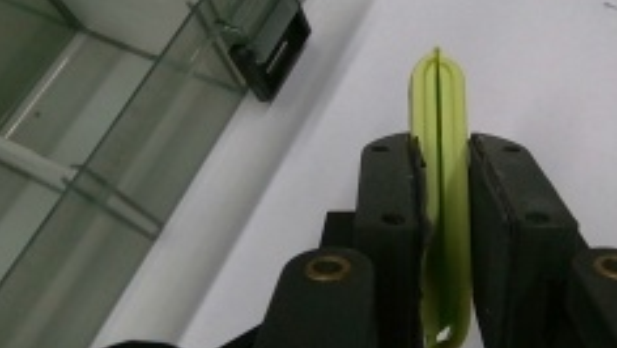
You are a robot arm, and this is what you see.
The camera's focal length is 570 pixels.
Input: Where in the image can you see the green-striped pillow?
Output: no green-striped pillow in view
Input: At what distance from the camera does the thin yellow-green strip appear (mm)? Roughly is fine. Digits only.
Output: 95
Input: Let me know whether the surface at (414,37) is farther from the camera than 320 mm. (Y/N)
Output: N
